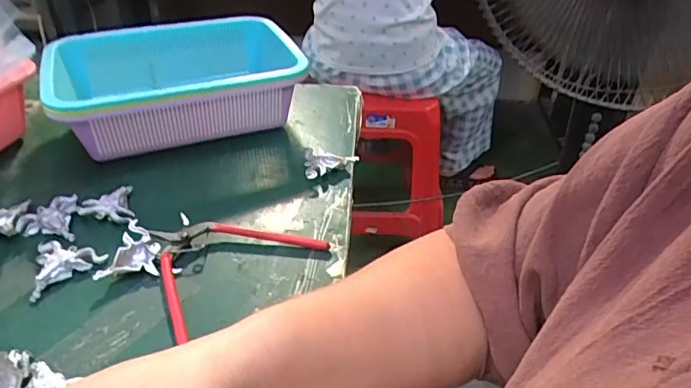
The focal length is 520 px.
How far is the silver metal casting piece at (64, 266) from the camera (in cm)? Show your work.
Edges: (29, 301), (108, 255)
Real span ≈ 7.5 cm
Span in pixels = √((108 − 29)² + (301 − 255)²) = 91 px
Distance from the camera = focal length × real span / span in pixels = 520 × 7.5 / 91 = 42.9 cm
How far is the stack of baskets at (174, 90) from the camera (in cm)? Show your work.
Edges: (41, 105), (308, 68)
Real span ≈ 30.5 cm
Span in pixels = √((308 − 41)² + (105 − 68)²) = 270 px
Distance from the camera = focal length × real span / span in pixels = 520 × 30.5 / 270 = 58.7 cm
